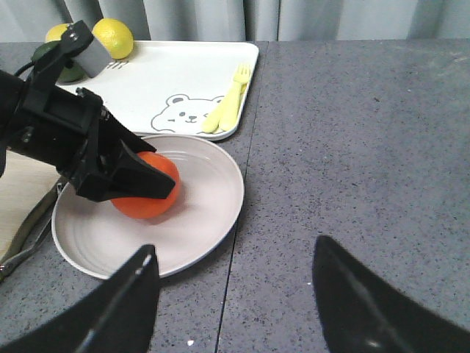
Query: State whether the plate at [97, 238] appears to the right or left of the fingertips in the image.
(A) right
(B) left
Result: B
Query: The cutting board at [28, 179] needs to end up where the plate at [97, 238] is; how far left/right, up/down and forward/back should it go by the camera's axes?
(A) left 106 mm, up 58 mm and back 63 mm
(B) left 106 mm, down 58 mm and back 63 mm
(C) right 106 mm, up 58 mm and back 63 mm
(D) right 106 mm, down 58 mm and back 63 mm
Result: D
